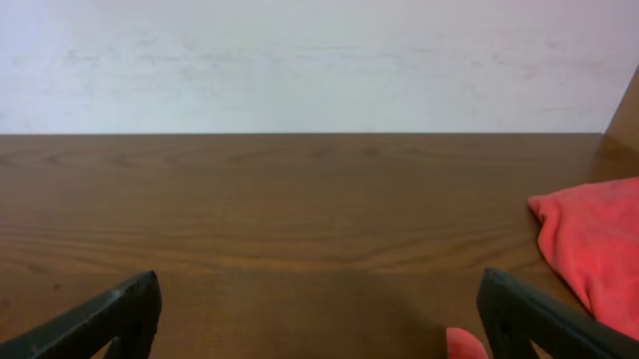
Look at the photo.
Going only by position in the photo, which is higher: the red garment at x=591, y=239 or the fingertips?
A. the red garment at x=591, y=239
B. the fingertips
A.
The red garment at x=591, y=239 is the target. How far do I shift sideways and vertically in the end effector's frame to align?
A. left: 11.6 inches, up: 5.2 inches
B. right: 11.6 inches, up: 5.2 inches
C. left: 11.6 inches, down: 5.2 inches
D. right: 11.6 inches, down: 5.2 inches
D.
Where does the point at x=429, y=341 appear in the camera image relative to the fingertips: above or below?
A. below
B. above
A.
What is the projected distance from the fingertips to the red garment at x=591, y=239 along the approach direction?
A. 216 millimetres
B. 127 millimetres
A.
